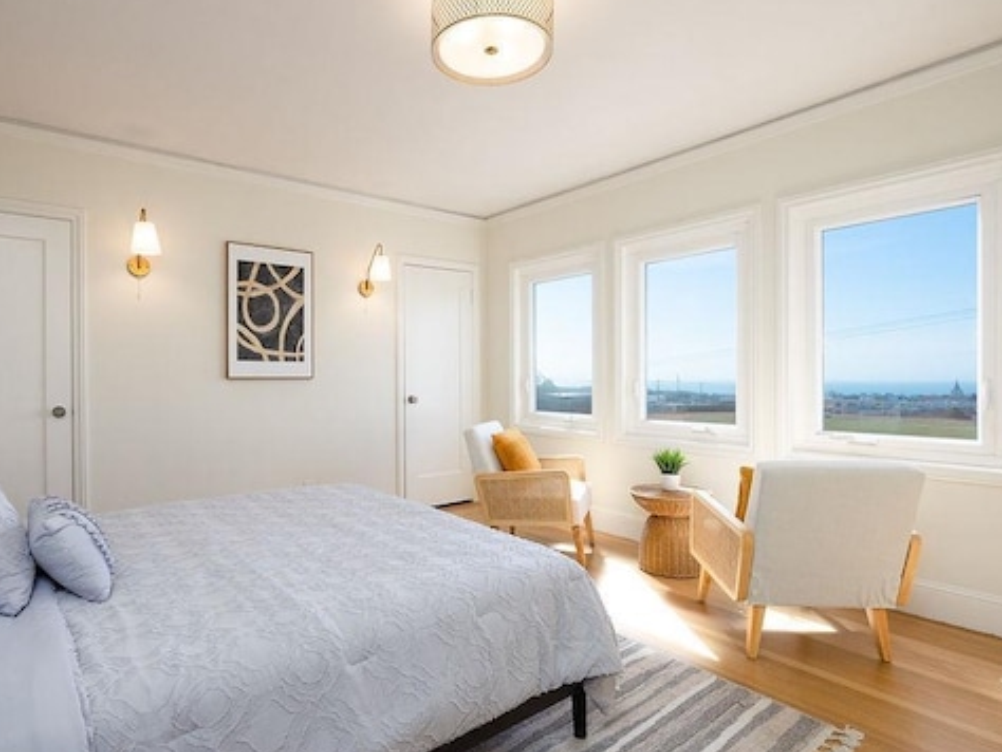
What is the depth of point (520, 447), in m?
3.912
